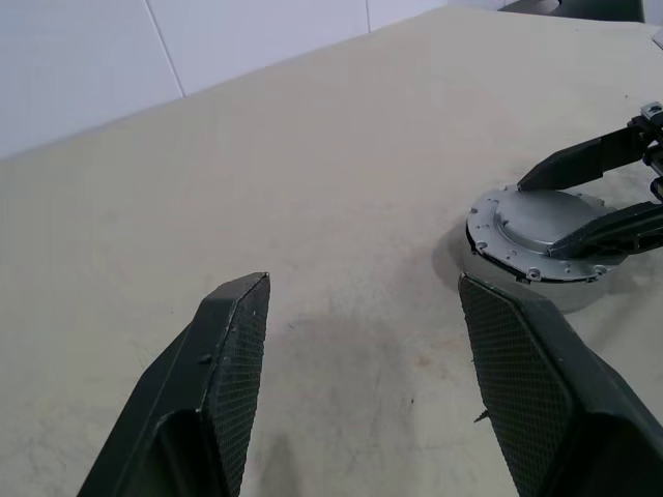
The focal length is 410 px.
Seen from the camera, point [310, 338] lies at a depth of 25.1 cm.
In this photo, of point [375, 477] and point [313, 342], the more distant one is point [313, 342].
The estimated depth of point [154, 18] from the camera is 59.2 cm.
